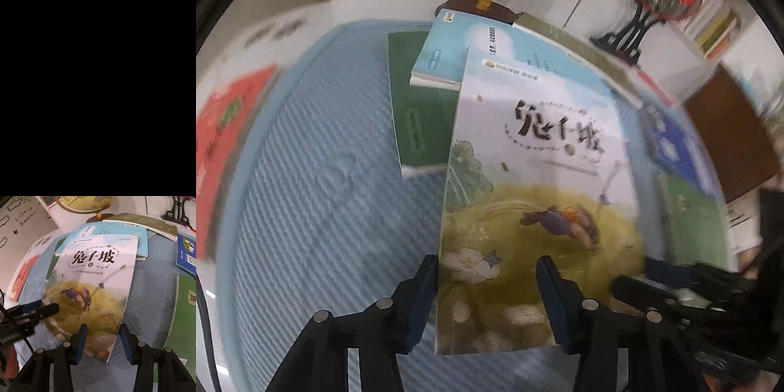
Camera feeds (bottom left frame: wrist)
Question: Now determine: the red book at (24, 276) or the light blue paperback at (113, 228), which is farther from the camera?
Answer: red book

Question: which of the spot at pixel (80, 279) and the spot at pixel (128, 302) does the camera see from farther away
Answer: spot at pixel (80, 279)

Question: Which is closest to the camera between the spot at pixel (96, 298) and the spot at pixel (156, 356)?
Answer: spot at pixel (156, 356)

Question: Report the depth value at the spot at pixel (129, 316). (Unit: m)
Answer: 0.110

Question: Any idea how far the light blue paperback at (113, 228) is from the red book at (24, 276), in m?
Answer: 0.374

